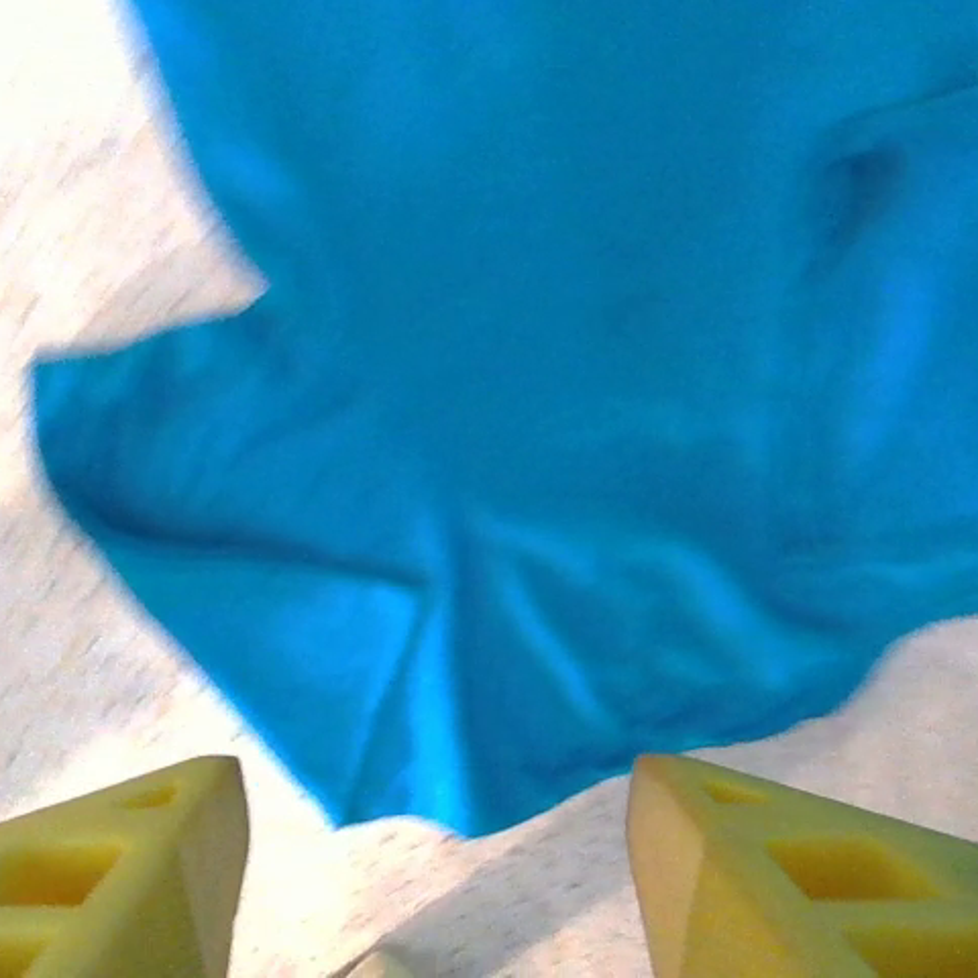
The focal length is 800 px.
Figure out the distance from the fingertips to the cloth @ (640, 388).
Around 0.215 metres, I'd say.
